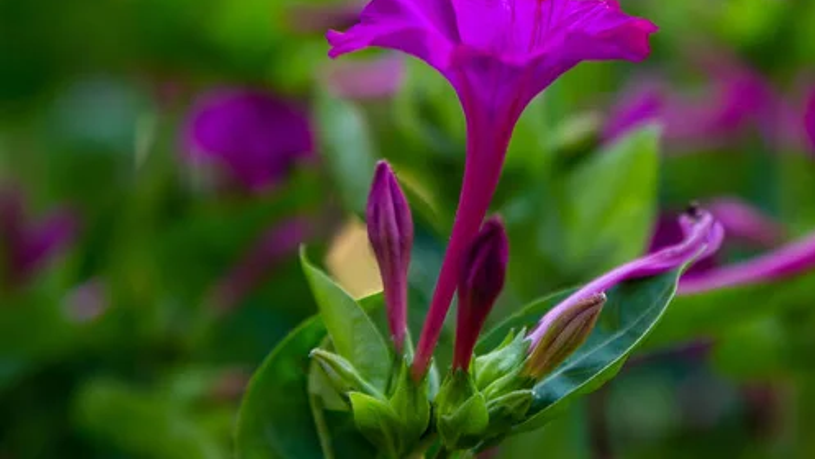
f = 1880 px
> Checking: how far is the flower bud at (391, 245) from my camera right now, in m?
0.210 m
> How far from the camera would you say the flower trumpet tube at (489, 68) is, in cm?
20.2 cm
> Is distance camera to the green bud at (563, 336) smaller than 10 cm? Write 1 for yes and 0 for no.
0
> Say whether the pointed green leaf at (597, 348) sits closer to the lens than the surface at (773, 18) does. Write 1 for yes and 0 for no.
1
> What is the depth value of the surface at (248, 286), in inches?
12.6 in
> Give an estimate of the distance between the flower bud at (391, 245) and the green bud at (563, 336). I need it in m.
0.022 m
